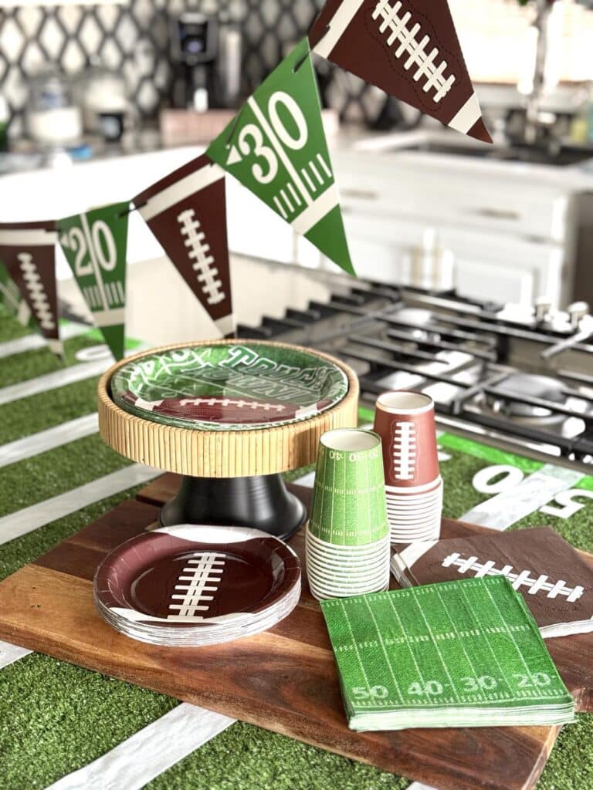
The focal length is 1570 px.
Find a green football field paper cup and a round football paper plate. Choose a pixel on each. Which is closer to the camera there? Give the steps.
Green football field paper cup: at (350, 489), depth ≈ 133.0 cm
Round football paper plate: at (229, 387), depth ≈ 150.0 cm
Compare the depths: 133.0 < 150.0
Answer: green football field paper cup
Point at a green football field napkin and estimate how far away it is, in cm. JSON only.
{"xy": [445, 659], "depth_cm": 128.4}
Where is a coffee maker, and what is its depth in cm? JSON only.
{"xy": [205, 61], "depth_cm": 432.4}
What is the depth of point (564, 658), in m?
1.313
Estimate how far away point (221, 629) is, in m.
1.317
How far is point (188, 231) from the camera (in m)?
1.707
